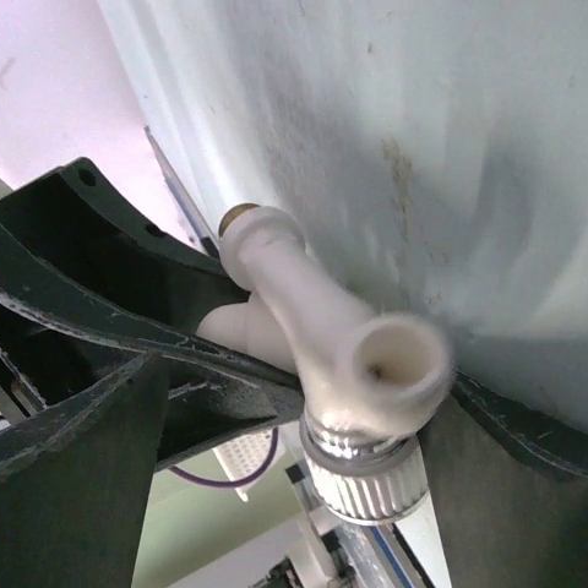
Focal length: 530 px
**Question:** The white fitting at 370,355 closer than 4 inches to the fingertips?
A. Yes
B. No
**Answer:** A.

